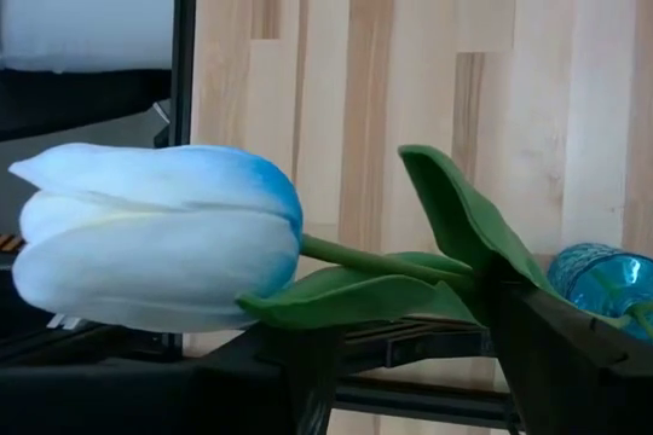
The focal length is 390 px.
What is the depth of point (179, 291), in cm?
7.7
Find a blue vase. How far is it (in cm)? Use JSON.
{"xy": [607, 278], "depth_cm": 22.4}
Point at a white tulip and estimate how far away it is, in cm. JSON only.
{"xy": [161, 228], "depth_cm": 7.8}
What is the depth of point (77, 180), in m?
0.079
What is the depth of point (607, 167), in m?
0.295
